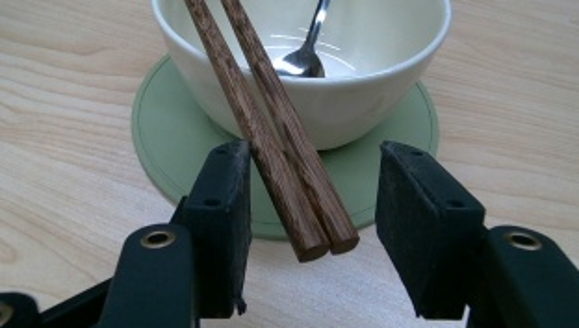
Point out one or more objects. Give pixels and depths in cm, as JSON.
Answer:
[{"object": "metal spoon", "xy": [307, 60], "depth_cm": 19.3}, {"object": "white bowl", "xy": [372, 97], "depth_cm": 14.1}, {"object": "green saucer", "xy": [167, 125], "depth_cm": 20.2}]

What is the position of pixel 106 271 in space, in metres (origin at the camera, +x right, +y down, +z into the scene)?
(-0.072, 0.043, 0.158)

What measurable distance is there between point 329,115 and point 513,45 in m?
0.195

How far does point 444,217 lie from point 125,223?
140 mm

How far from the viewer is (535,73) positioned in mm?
252

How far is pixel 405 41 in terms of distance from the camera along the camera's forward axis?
0.190m

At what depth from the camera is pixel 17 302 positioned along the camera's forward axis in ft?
0.190

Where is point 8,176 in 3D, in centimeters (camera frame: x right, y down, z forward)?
(-13.0, 0.6, 18.3)

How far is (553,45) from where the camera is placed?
0.273 meters

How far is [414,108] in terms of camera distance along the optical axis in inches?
8.64

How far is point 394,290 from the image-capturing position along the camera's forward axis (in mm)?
160

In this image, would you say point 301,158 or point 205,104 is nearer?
point 301,158

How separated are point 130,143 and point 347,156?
108 millimetres

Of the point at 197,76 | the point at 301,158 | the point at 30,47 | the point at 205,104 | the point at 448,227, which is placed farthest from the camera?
the point at 30,47

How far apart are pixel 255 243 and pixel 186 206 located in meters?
0.100

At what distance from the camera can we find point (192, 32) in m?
0.184

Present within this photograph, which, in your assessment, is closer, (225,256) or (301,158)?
(225,256)

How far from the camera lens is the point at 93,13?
26.8cm
